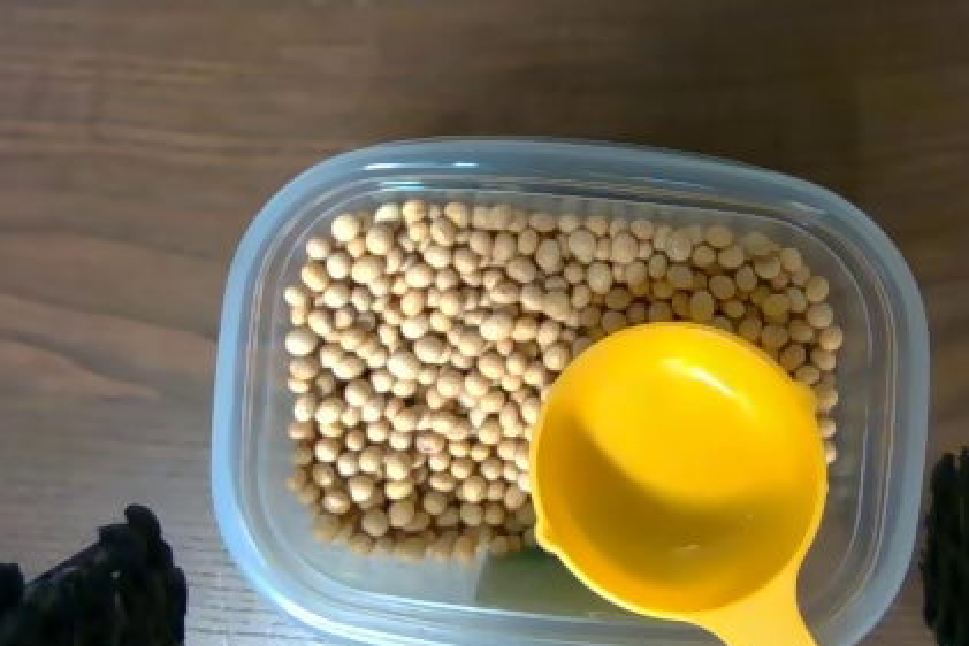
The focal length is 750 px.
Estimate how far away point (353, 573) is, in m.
0.181
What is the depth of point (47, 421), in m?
0.249
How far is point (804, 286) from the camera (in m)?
0.184
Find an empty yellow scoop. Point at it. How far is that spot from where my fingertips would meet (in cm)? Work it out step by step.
Where the fingertips would meet: pixel (525, 573), depth ≈ 9.5 cm
Empty yellow scoop: pixel (684, 463), depth ≈ 17.5 cm
Ahead = object depth - fingertip depth = 17.5 - 9.5 = 8.0 cm
Right of the fingertips ≈ 3.7 cm
Down from the fingertips ≈ 0.4 cm
Total distance = √(ahead² + right² + down²) = √(8.0² + 3.7² + 0.4²) = 8.8 cm
